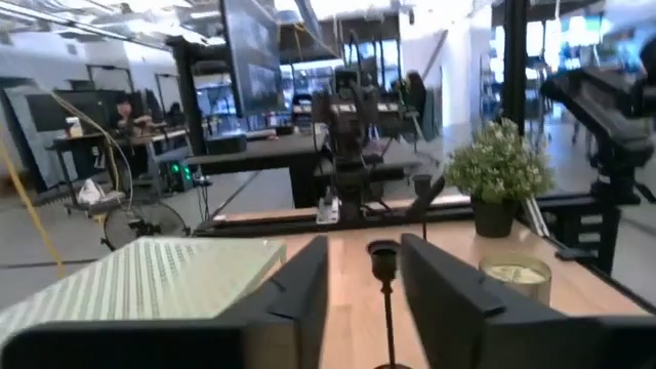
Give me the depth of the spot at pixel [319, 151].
approx. 1.10 m

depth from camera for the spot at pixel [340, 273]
approx. 0.59 m

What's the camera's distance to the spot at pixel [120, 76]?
approx. 4.69 m

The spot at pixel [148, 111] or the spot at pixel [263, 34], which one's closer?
the spot at pixel [263, 34]

